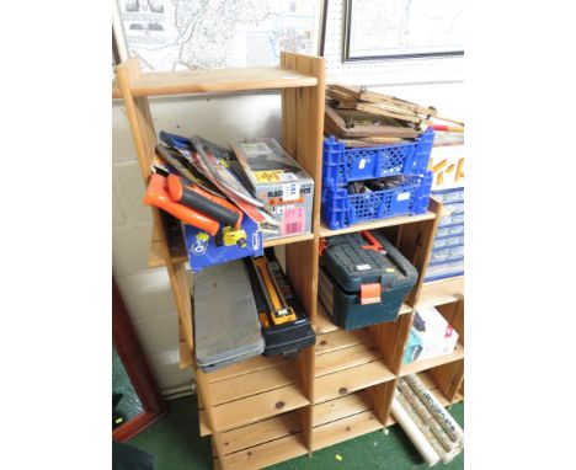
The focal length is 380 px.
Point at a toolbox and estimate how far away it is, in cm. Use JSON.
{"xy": [225, 316], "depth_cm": 130.2}
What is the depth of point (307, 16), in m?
1.34
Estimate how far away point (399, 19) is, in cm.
141.9
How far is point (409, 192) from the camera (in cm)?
123.1
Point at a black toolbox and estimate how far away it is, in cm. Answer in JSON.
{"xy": [287, 330], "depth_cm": 133.3}
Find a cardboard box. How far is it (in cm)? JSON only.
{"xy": [277, 183], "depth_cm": 107.1}
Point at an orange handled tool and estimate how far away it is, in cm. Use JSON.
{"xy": [175, 208], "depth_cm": 88.0}
